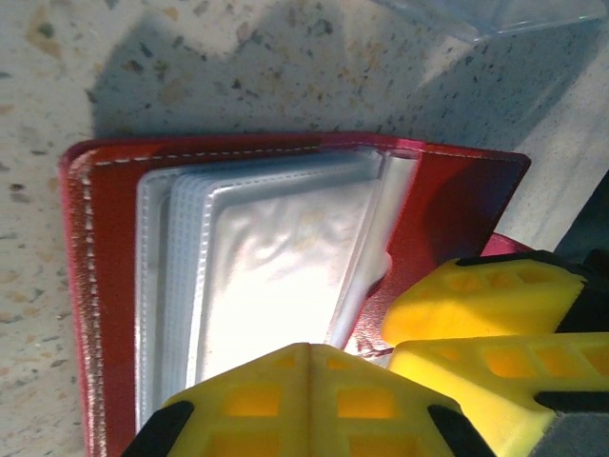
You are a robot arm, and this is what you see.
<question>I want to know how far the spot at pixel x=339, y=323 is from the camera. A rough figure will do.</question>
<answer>Its depth is about 5 inches.</answer>
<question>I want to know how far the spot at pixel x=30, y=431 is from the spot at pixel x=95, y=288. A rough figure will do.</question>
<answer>2 inches or so.</answer>
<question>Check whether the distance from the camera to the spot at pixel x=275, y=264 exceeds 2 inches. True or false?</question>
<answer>True.</answer>
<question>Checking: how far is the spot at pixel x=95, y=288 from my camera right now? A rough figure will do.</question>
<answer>3 inches, roughly.</answer>
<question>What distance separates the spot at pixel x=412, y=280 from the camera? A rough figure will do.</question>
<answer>It's roughly 7 inches from the lens.</answer>
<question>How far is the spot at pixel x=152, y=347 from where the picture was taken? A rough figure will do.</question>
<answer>3 inches from the camera.</answer>
